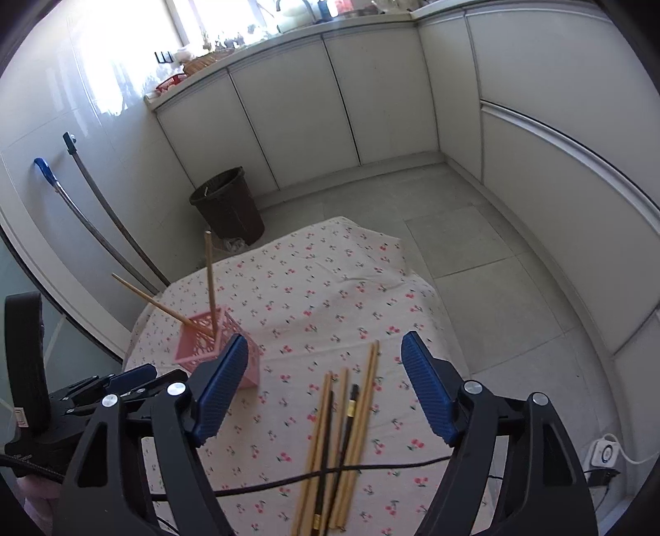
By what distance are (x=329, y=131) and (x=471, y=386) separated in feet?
3.650

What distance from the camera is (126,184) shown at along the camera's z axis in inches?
26.03

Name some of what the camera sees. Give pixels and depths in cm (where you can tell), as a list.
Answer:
- brown bin (227, 206): 90.4 cm
- black cable (289, 480)
- pink perforated basket (206, 342): 33.2 cm

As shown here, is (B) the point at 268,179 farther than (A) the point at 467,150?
Yes

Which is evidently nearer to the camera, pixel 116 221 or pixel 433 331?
pixel 433 331

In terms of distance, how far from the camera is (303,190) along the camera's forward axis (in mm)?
1189

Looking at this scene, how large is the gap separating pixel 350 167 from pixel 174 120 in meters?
0.859

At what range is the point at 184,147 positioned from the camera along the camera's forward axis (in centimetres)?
94.5

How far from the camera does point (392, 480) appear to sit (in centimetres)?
19.1

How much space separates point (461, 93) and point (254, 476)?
1.115m

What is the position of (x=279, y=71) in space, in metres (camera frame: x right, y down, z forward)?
(-0.184, -0.802, 0.765)

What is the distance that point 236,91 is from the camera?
804mm

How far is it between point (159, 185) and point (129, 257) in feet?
1.209

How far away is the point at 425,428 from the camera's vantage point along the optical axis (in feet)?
0.726

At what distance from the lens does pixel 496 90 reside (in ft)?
1.464

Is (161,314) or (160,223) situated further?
(160,223)

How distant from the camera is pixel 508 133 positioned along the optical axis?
0.494 metres

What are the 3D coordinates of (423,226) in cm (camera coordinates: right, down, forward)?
(34.1, -16.1, 83.4)
